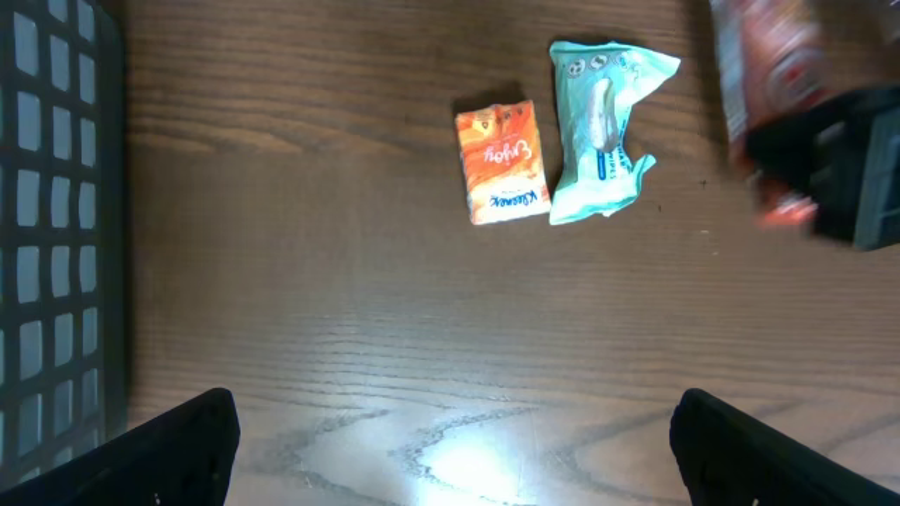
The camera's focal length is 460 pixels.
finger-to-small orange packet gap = 23.2 cm.
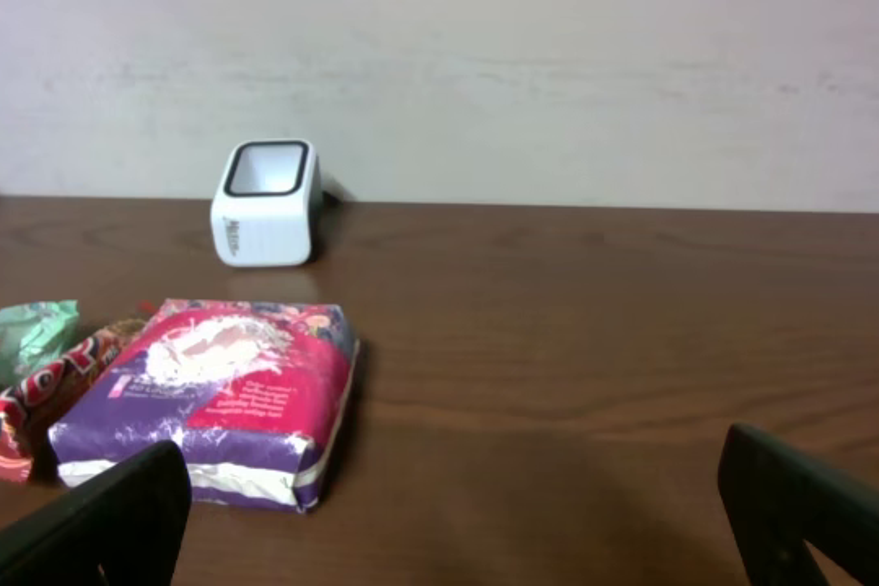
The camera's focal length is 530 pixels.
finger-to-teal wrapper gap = 38.1 cm.
